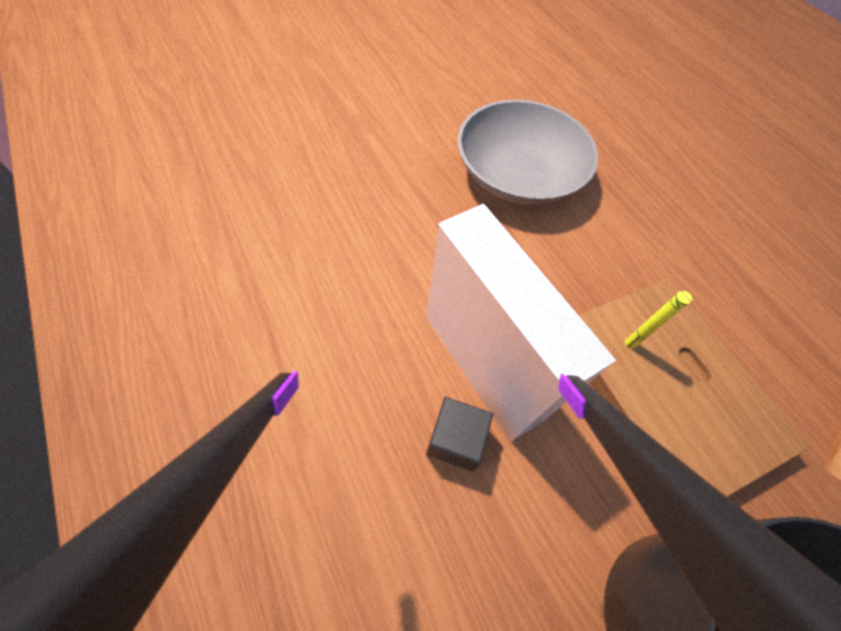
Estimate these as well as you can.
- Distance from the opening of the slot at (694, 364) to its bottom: 5 mm
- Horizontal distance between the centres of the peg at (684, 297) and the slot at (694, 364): 44 mm
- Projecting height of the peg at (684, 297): 64 mm
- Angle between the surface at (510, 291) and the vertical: 90°
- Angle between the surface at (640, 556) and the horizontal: 87°
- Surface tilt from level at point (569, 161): 44°
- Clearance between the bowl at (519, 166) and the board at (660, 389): 92 mm
